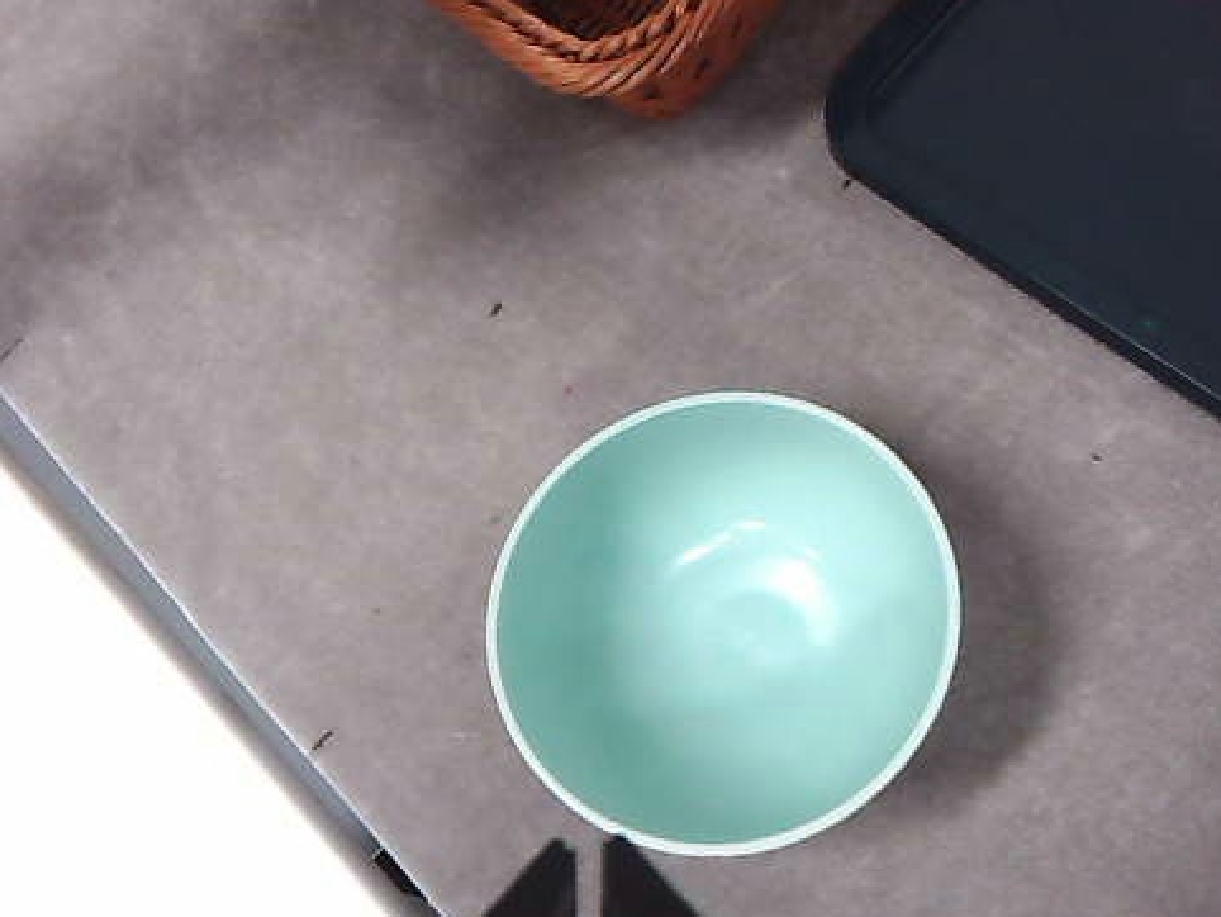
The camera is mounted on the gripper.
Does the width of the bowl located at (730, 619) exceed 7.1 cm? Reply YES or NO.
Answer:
YES.
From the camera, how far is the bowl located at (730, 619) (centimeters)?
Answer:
33.7 cm.
